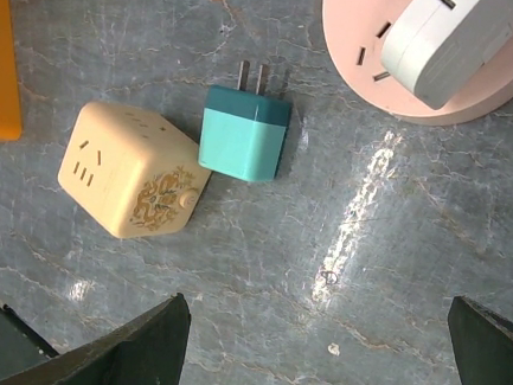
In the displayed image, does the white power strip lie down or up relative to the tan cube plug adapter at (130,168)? Up.
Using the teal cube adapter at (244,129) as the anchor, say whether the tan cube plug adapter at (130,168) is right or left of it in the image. Left.
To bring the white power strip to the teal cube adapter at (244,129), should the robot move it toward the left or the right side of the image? Left.
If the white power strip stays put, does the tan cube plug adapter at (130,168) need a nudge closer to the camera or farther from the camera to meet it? Closer.
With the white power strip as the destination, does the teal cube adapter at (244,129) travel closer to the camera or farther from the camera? Closer.
